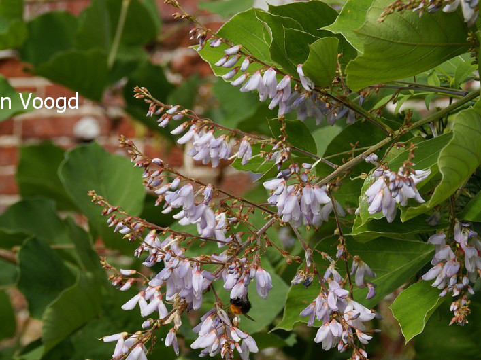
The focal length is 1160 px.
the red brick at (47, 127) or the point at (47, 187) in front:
The point at (47, 187).
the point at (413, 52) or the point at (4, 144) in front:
The point at (413, 52).
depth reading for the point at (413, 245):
5.3 ft.
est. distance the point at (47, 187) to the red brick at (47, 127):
4.5 ft.
